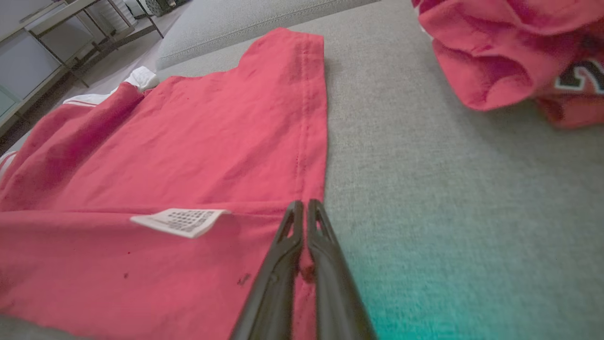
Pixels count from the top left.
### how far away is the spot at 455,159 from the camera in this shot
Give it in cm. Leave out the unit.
12.2

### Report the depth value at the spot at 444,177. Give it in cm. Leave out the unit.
11.8

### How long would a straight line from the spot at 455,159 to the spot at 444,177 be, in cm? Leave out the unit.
1.3

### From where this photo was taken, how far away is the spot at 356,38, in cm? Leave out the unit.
21.6

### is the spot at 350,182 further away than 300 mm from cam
No

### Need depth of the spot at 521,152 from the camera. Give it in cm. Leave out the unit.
11.4

